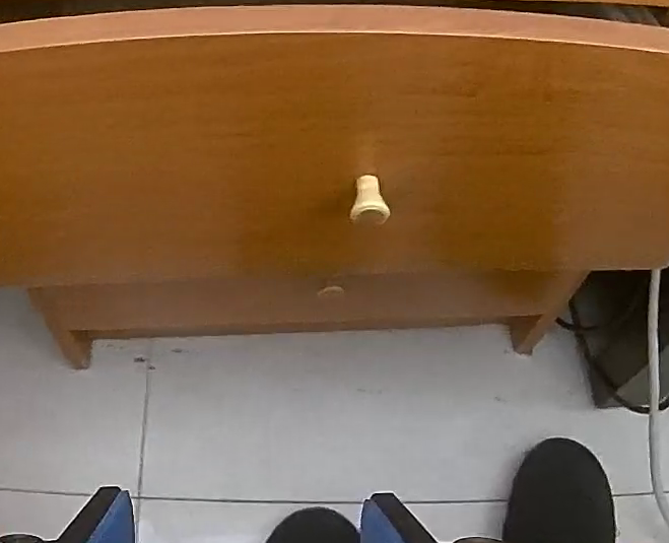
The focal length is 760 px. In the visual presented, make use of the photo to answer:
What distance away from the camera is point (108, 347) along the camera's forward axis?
24.97 inches

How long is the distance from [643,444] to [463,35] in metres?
0.509

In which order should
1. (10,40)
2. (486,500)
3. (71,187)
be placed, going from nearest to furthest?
(10,40)
(71,187)
(486,500)

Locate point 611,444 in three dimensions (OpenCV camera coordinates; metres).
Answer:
(0.248, 0.147, 0.628)

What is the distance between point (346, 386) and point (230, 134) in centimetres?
39.4

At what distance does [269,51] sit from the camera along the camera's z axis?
0.238m

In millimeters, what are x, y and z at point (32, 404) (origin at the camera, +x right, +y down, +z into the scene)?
(-256, 112, 604)

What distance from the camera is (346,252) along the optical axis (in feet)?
1.174

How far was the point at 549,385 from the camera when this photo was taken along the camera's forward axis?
2.134 feet

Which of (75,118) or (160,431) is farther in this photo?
(160,431)

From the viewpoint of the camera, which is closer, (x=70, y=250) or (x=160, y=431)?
(x=70, y=250)

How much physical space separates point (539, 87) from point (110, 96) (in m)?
0.152

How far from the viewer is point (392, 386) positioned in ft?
2.099

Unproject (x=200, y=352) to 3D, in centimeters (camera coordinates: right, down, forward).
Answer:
(-11.4, 6.9, 63.9)

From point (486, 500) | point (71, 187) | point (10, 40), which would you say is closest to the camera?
point (10, 40)

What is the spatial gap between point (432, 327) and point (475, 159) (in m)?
0.380

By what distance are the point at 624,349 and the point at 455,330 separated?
155 millimetres

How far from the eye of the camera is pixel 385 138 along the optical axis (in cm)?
28.4

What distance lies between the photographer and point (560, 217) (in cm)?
34.4

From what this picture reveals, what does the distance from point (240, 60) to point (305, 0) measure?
29 millimetres

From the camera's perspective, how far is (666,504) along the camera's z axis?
1.930 ft

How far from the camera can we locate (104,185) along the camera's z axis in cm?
29.1
